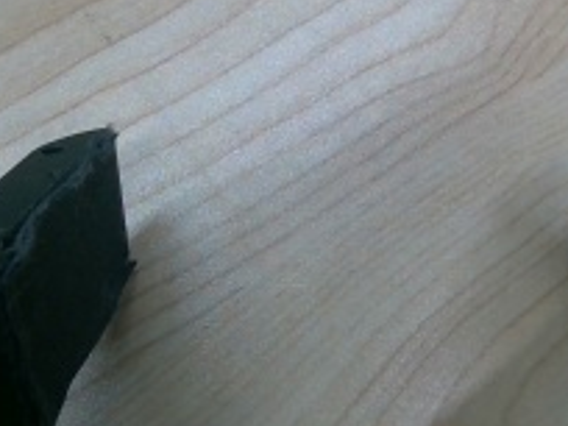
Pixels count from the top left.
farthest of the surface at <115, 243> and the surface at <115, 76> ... the surface at <115, 76>
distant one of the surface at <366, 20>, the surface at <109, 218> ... the surface at <366, 20>
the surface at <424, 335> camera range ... 0.10 m
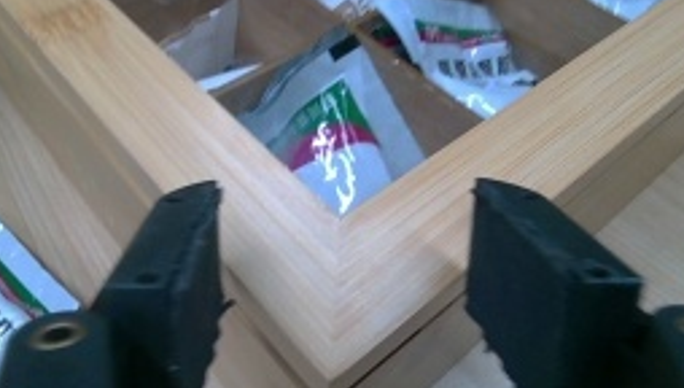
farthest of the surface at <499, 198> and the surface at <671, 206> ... the surface at <671, 206>
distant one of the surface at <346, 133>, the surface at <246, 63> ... the surface at <246, 63>
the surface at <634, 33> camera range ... 0.17 m
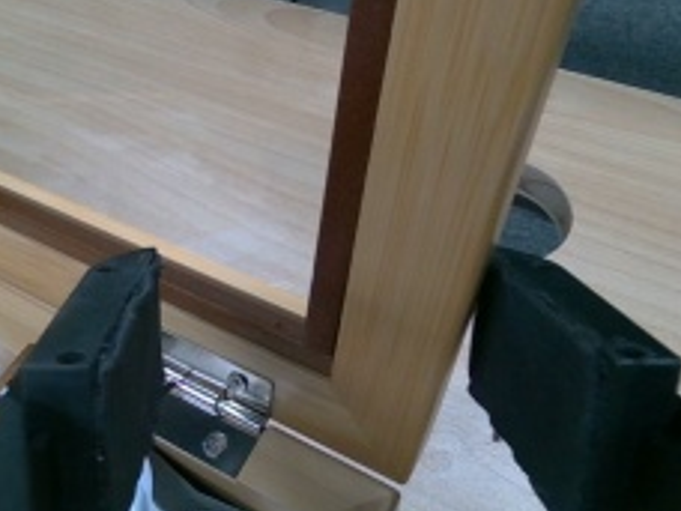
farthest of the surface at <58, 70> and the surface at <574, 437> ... the surface at <58, 70>
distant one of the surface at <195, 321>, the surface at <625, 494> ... the surface at <195, 321>
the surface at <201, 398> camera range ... 0.13 m
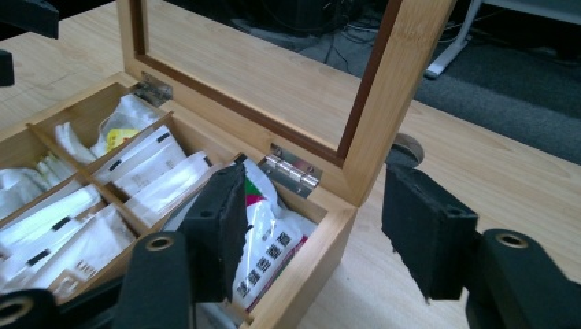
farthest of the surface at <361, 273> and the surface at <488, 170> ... the surface at <488, 170>
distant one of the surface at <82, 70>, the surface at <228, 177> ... the surface at <82, 70>
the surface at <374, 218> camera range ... 0.25 m
